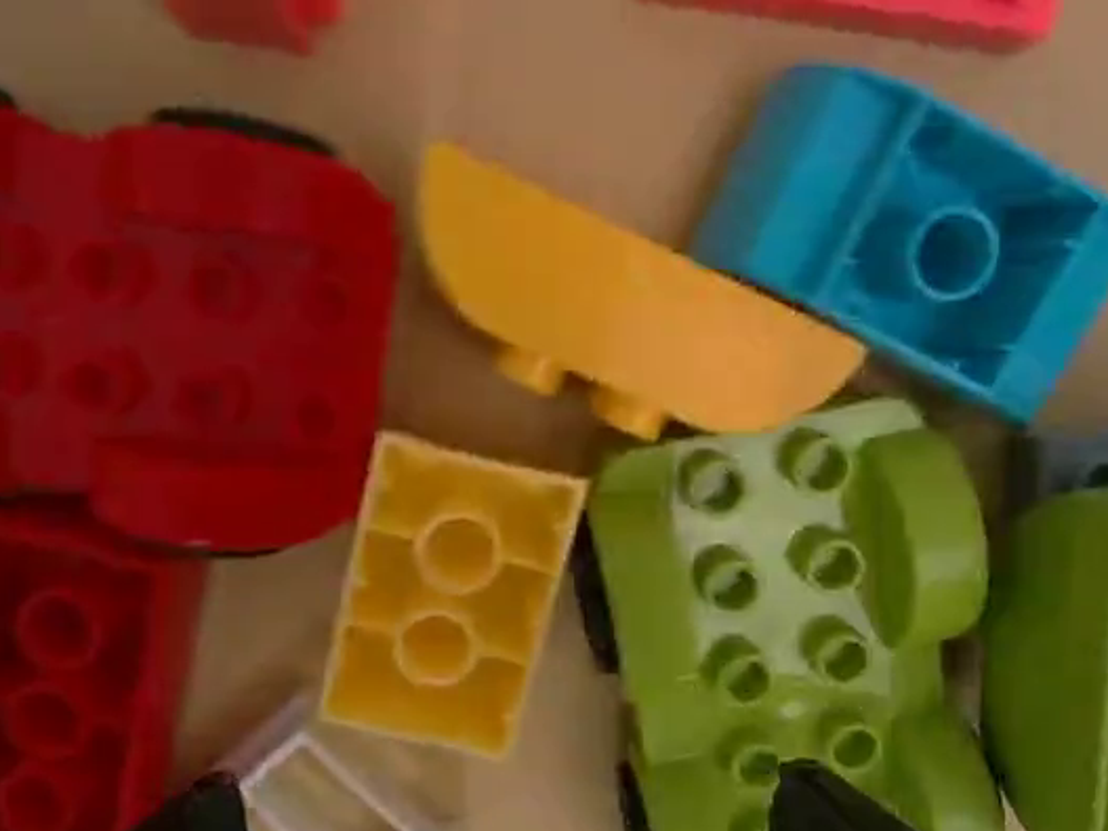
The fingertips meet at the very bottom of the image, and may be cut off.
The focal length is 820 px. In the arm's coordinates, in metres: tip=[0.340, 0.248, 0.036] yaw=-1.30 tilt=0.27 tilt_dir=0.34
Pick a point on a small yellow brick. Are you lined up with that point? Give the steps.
Small yellow brick: at (455, 594)
Spot straight below the gripper: (518, 687)
Offset right in the image ~ -0.009 m
Offset up in the image ~ 0.015 m
Image right, in the arm's axes = (cos(yaw), sin(yaw)) = (cos(-1.30), sin(-1.30)) = (0.267, -0.964)
Image up, in the arm's axes = (-sin(yaw), cos(yaw)) = (0.964, 0.267)
Move = offset right * image right + offset up * image up = -0.009 * (0.267, -0.964) + 0.015 * (0.964, 0.267) = (0.012, 0.013) m
Target = tip + move = (0.340, 0.248) + (0.012, 0.013) = (0.352, 0.261) m
Length of the move = sqrt(0.012**2 + 0.013**2) = 0.018 m
Lined up (within 0.02 m)? 0.018 < 0.02, so yes
